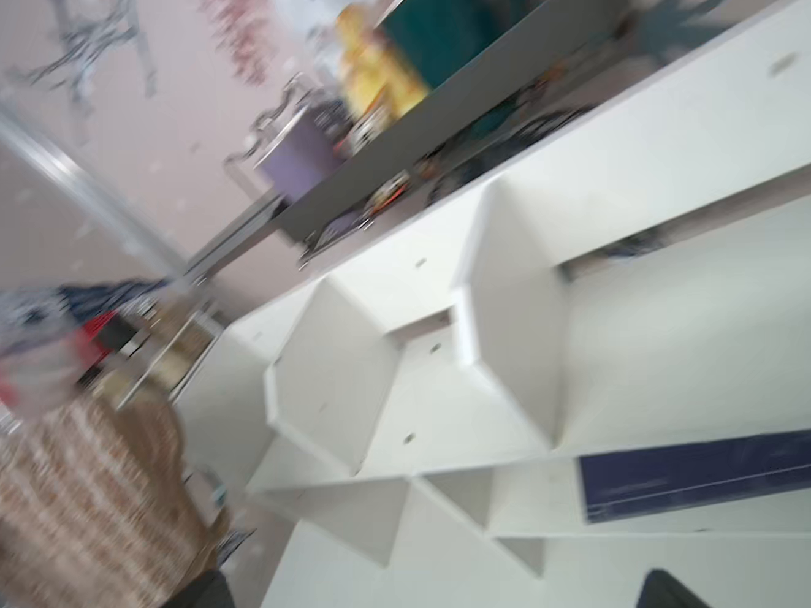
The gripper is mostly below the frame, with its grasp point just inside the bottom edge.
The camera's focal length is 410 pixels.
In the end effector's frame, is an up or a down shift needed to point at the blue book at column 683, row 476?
Down.
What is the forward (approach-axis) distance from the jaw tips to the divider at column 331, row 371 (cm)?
27.5 centimeters.
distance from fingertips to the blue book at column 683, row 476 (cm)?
29.0 centimeters.
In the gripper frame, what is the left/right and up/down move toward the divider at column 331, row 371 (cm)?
9.6 centimeters to the left and 9.5 centimeters down.
